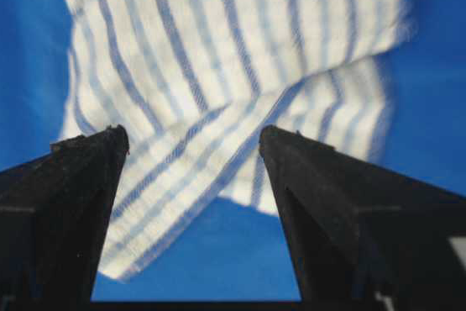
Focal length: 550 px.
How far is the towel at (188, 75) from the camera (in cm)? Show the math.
True size: about 16.7 cm
Endpoints: (69, 94), (397, 44)
Apparent size = sqrt((397 - 69)^2 + (94 - 44)^2) = 332 px
Distance = focal length * true size / apparent size = 550 * 16.7 / 332 = 27.7 cm
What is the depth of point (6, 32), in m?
0.274
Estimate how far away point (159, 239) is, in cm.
29.1
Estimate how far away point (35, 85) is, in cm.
27.7
